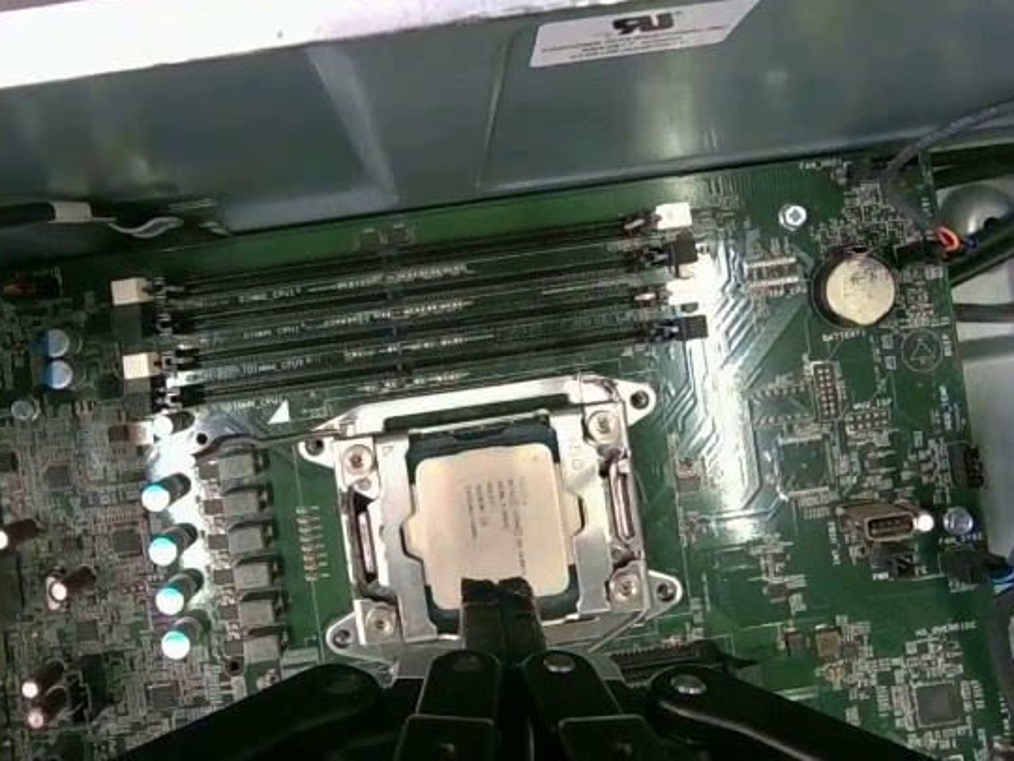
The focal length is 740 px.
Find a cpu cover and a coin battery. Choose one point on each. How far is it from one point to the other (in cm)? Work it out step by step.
Cpu cover: at (370, 520), depth ≈ 20.7 cm
Coin battery: at (851, 291), depth ≈ 20.9 cm
Gap across the image ≈ 15.1 cm
Depth gap = 20.9 − 20.7 = 0.2 cm
Straight-line distance = √(gap across the image² + depth gap²) = √(15.1² + 0.2²) = 15.1 cm
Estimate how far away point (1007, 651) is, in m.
0.206
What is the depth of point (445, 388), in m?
0.213
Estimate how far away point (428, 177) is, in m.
0.181
